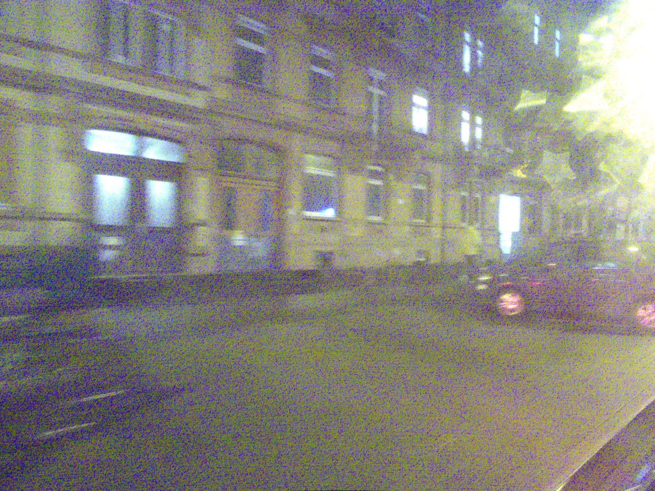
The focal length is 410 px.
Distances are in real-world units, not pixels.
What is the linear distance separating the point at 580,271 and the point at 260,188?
361 inches

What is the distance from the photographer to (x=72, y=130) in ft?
31.3

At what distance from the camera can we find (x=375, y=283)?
1068cm

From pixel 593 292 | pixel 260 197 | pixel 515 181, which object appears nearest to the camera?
pixel 593 292

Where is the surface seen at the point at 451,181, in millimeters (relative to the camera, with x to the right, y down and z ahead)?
(5753, -2838, 18610)

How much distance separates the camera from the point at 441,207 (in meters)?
18.3

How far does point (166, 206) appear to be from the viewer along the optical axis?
36.9ft

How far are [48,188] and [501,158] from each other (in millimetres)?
17901

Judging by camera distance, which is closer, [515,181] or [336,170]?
[336,170]

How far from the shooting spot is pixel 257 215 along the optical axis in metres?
13.0

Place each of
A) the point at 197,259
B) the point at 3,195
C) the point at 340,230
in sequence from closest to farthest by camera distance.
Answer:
the point at 3,195, the point at 197,259, the point at 340,230

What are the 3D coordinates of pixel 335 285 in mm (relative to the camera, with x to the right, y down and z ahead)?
(216, 985, 10482)

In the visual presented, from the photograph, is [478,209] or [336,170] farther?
[478,209]

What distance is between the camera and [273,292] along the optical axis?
8.97 meters

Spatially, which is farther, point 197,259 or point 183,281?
point 197,259

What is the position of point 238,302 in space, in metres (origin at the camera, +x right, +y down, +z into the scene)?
(-1.70, 1.05, 7.89)

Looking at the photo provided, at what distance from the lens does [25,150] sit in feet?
30.1

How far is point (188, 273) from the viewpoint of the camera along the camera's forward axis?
1126cm

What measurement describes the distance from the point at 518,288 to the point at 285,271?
23.2 feet

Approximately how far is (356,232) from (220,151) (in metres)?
5.62

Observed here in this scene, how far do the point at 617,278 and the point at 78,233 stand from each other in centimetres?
1130

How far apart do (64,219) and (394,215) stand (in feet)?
36.6

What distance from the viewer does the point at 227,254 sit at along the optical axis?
12424mm
